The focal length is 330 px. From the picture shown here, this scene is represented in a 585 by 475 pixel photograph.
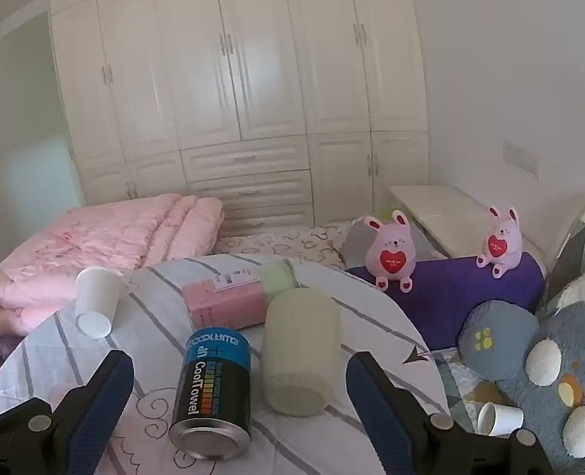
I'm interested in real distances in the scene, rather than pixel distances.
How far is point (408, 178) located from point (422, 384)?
1935 millimetres

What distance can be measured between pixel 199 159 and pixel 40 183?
70.08 inches

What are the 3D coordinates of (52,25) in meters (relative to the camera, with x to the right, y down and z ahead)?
(-1.546, -1.560, 1.481)

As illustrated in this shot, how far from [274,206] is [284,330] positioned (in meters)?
1.842

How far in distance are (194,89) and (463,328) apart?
1843 millimetres

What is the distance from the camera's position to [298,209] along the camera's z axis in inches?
83.24

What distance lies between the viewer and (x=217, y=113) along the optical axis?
1867 millimetres

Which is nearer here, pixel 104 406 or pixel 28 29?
pixel 104 406

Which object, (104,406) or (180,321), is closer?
(104,406)

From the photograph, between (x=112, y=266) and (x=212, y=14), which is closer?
(x=112, y=266)

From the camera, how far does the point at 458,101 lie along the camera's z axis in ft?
4.805

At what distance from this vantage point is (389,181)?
6.714ft

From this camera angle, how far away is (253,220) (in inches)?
83.93

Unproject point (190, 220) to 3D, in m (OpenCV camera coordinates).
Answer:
(-0.444, -0.079, 1.403)

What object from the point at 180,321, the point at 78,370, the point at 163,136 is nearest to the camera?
the point at 78,370

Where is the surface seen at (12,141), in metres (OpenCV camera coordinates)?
(-2.360, -0.938, 2.022)

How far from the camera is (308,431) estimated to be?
0.244m

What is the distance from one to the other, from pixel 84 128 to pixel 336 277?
2134 millimetres

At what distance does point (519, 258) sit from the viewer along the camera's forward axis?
2.220ft

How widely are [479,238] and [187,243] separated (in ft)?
3.633

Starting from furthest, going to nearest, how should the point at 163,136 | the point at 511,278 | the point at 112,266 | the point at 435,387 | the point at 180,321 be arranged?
the point at 163,136 → the point at 112,266 → the point at 511,278 → the point at 180,321 → the point at 435,387

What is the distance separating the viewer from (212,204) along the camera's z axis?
1621mm

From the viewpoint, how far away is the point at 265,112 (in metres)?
1.877
